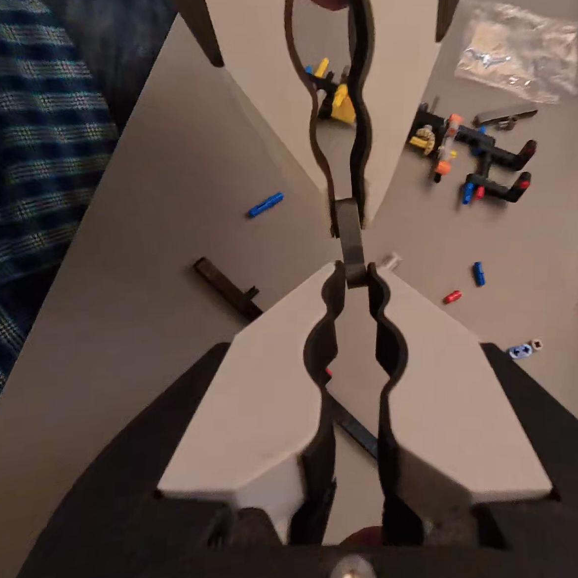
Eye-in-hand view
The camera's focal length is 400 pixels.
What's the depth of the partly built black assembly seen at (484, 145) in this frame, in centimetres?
roughly 27.4 centimetres

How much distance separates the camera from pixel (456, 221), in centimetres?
roughly 26.2 centimetres

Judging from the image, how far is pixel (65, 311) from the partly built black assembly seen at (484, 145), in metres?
roughly 0.289 metres

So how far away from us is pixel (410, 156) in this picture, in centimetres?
roughly 28.0 centimetres

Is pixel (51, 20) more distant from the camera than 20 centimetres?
yes

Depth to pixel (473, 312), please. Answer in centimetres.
roughly 23.8 centimetres

